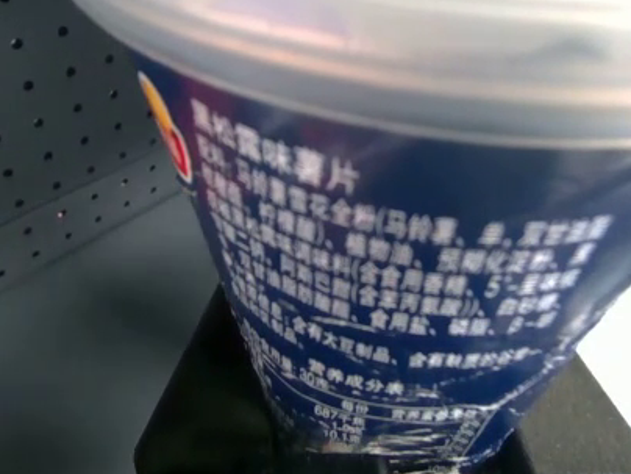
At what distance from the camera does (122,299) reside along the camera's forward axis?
380 millimetres

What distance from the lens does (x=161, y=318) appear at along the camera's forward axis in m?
0.384

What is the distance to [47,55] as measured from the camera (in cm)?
27.6

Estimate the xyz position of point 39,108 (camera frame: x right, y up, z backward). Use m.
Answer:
(-0.156, 0.073, -0.290)

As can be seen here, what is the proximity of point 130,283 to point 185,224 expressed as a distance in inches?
2.71

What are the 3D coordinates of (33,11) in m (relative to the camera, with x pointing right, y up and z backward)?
(-0.142, 0.113, -0.257)

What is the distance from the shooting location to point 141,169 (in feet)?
1.268

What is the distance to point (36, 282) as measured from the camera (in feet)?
1.198

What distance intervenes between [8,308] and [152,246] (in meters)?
0.108

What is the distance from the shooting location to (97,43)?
294 mm

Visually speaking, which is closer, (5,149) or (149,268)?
(5,149)

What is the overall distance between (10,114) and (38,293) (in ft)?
0.454

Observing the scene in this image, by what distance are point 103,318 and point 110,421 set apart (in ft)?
0.239

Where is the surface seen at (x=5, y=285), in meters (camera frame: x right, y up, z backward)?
(-0.210, -0.033, -0.347)

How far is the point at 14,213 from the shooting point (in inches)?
12.55

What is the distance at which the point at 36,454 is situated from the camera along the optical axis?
1.034 feet

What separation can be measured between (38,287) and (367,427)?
36.0 centimetres

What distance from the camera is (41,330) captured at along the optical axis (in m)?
0.351

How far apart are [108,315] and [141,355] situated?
0.038 meters
